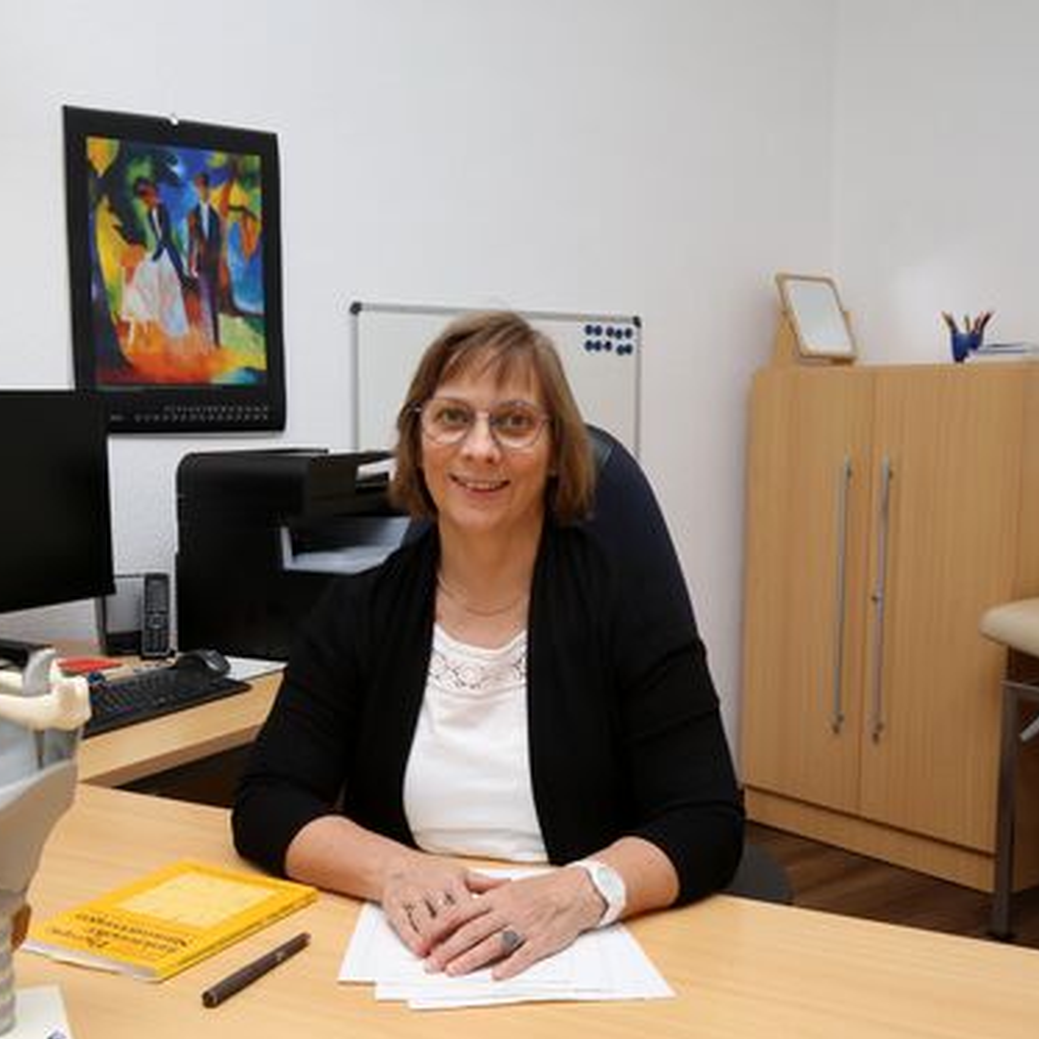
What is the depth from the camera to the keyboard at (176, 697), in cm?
229.7
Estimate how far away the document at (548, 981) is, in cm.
121.6
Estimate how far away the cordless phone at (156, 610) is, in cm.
267.2
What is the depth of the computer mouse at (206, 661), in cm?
252.0
